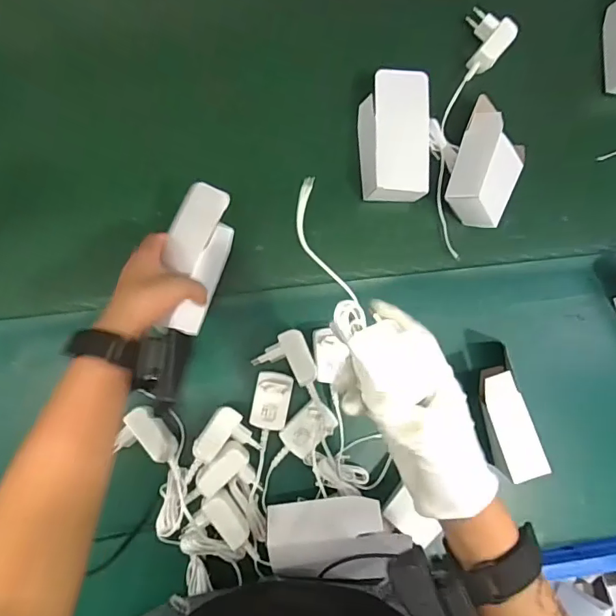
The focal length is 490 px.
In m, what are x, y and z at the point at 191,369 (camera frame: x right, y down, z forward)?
(-0.129, 0.068, 0.538)

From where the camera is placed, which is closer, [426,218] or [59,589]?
[59,589]

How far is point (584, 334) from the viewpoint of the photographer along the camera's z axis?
0.62m

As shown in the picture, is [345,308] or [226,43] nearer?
[345,308]

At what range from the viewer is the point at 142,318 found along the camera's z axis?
0.41 m

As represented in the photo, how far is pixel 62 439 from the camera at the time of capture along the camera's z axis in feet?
1.08

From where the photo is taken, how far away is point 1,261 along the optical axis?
53.6 centimetres

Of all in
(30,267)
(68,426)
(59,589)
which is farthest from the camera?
(30,267)

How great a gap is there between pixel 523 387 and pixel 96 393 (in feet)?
1.69

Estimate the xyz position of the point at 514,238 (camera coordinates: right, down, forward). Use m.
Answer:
(0.257, -0.087, 0.606)

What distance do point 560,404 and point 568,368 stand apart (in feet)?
0.16

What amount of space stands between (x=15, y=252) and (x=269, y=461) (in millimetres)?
364

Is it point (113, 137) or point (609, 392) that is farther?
point (609, 392)

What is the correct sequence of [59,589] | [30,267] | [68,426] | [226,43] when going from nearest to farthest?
[59,589], [68,426], [30,267], [226,43]

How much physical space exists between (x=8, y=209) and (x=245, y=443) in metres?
0.37

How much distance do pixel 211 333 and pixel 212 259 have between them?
10.0cm

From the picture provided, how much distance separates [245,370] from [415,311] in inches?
8.54

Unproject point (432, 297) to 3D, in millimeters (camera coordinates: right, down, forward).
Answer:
(151, -13, 589)

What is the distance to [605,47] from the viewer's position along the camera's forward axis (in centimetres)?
63.9

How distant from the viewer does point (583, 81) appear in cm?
64.0

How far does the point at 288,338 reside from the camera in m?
0.53

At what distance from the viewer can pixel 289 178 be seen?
0.60m

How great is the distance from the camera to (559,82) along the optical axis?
2.123 ft
